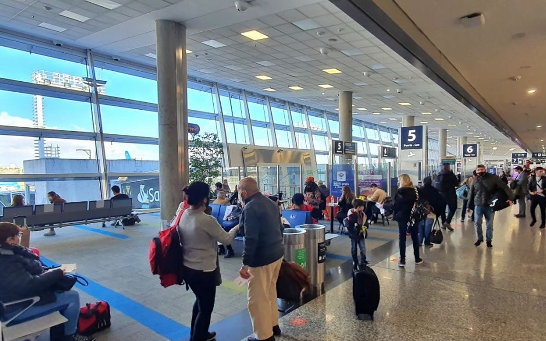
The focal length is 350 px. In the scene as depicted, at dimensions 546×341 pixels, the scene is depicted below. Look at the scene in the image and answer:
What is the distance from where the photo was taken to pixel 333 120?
27.1 metres

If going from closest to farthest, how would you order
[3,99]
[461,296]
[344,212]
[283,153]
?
1. [461,296]
2. [344,212]
3. [3,99]
4. [283,153]

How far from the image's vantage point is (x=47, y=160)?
11.3m

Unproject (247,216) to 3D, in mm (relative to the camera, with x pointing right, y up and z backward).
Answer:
(-226, -403, -3011)

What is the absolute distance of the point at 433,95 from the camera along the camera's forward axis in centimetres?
1790

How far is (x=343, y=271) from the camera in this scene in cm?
554

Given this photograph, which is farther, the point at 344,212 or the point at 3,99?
the point at 3,99

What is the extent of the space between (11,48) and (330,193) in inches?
456

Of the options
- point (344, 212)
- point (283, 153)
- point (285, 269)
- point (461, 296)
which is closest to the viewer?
point (285, 269)

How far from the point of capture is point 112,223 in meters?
11.4

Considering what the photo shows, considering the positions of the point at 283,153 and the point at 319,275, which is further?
the point at 283,153

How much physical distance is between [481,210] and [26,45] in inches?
535

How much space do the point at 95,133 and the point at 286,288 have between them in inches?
451

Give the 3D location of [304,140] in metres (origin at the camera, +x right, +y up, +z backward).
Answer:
(1.96, 1.89, -22.73)

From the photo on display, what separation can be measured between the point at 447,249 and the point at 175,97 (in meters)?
7.32

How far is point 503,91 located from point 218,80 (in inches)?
455

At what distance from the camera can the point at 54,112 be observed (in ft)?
38.0

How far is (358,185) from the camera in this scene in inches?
509

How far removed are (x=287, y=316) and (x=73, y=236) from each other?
7.58 m

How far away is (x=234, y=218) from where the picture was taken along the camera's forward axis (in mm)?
6992

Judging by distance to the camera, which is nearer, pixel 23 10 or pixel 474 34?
pixel 474 34

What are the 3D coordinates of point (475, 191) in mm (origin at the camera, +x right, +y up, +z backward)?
(3954, -428, -7093)

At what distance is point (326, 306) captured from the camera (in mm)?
4068
